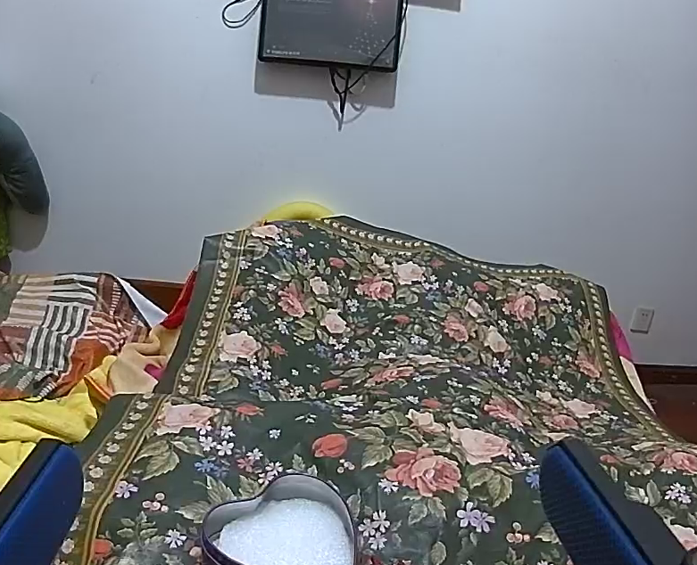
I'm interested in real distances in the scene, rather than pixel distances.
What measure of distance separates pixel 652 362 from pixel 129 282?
1.88 metres

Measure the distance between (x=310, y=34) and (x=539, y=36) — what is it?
2.319 ft

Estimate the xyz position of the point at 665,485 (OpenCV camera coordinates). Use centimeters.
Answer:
(27.5, 17.2, 39.2)

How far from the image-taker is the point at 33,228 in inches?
64.99

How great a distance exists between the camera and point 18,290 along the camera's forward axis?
1.05 metres

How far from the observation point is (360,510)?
1.233 ft

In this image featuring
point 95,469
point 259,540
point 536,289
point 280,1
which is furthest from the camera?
point 280,1

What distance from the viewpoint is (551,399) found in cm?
76.9

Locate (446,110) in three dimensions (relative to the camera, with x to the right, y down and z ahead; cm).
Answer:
(30.0, -51.8, 158.2)

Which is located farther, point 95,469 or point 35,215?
point 35,215

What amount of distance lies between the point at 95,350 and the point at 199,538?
0.76 metres

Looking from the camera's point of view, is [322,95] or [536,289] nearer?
[536,289]

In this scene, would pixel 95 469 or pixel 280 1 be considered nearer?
pixel 95 469

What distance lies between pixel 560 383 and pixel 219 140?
47.78 inches

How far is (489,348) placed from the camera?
82.4cm

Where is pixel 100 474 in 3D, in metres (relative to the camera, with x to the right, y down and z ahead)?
(-0.189, 0.148, 0.373)

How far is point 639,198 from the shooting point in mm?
1683

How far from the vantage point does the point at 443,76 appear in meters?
1.55

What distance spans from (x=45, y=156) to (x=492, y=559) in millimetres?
1754

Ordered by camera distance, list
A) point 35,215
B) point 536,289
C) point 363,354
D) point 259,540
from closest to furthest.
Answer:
point 259,540, point 363,354, point 536,289, point 35,215

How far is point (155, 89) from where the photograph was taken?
153.1cm

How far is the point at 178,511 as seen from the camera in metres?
0.35

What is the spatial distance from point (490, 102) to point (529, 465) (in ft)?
4.48
